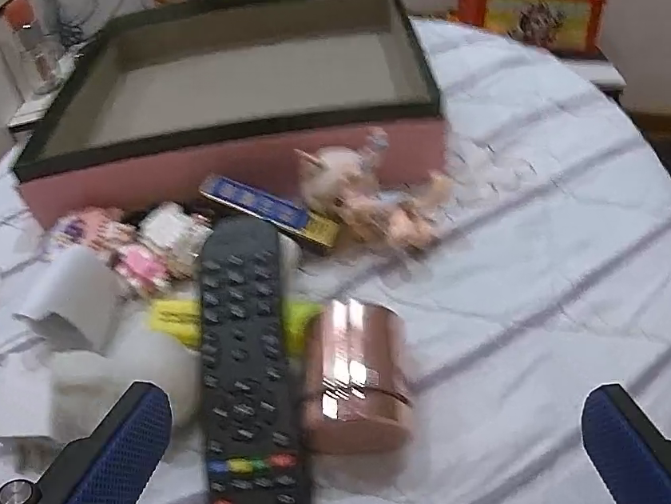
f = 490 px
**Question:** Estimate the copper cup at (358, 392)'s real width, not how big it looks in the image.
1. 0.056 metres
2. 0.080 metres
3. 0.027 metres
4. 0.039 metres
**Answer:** 4.

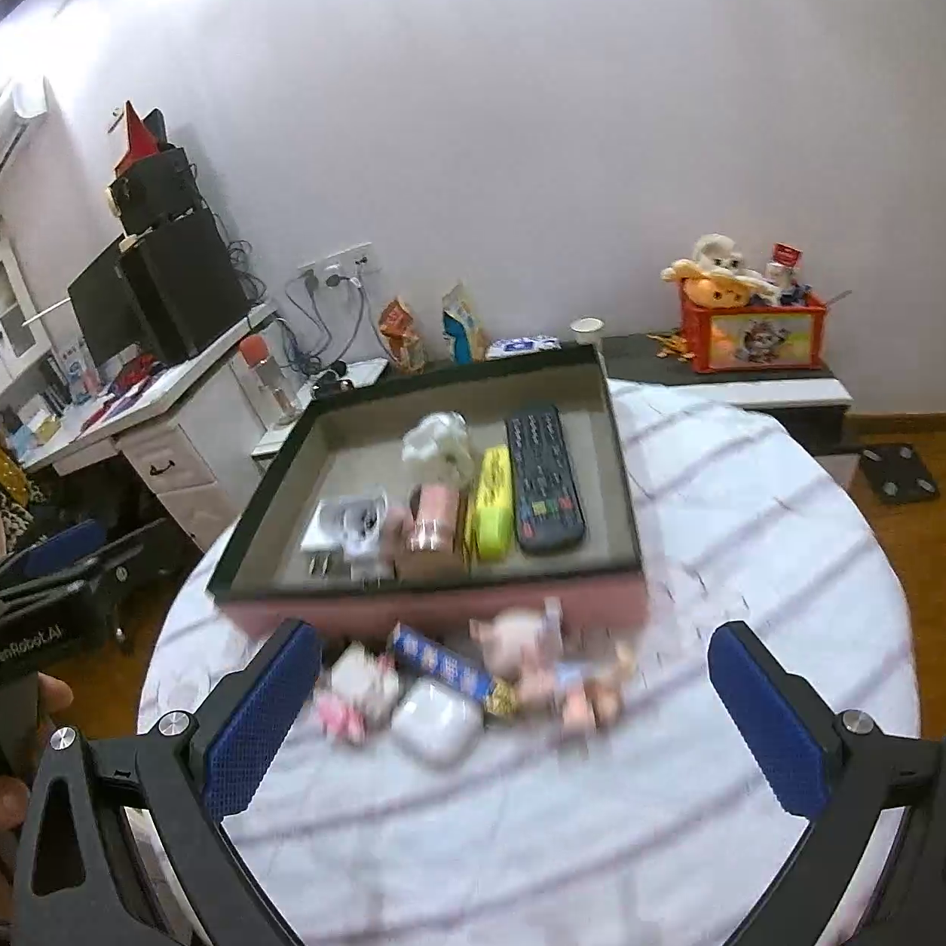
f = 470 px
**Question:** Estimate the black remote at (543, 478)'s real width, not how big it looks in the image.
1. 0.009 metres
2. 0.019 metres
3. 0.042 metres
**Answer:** 3.

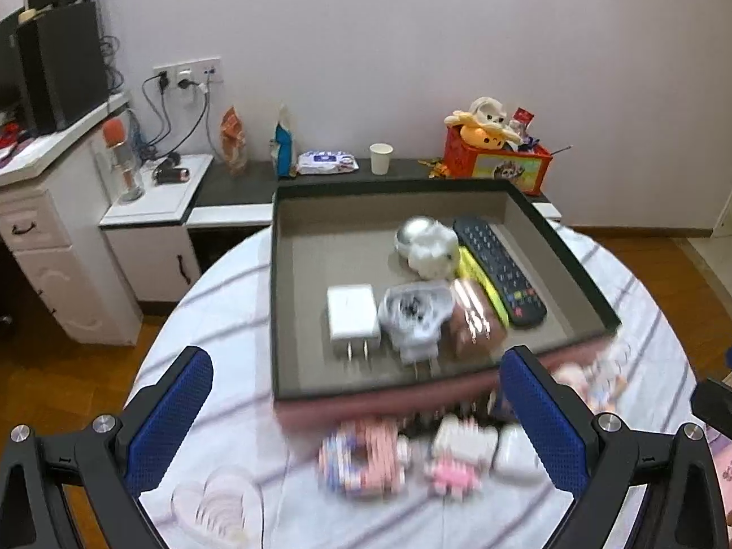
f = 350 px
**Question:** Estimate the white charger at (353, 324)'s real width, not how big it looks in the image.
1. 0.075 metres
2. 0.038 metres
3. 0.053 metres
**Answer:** 2.

